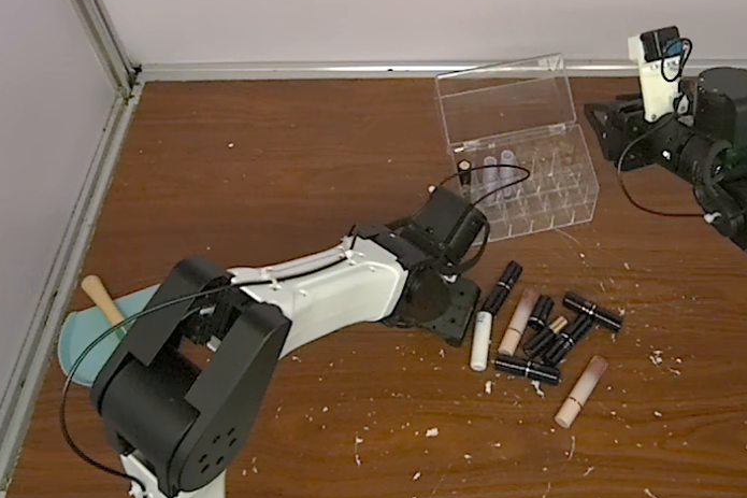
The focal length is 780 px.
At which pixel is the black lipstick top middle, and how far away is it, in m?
(512, 273), 0.987 m
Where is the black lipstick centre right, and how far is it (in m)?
(554, 355), 0.917 m
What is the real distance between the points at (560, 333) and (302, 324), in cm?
45.2
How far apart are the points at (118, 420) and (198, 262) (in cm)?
11.1
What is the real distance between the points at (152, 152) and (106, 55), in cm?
19.0
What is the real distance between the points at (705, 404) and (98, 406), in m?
0.667
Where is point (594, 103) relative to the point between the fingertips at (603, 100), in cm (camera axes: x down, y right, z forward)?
0.5, -1.6, -3.2
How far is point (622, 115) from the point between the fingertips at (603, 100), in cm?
10.5
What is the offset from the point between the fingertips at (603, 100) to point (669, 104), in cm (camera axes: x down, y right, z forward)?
0.9, 4.8, -9.7
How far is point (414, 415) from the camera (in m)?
0.888
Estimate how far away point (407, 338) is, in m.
0.948
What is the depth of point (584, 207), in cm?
106.4
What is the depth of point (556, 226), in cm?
104.2
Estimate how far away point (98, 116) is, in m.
1.239
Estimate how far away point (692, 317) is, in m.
0.966
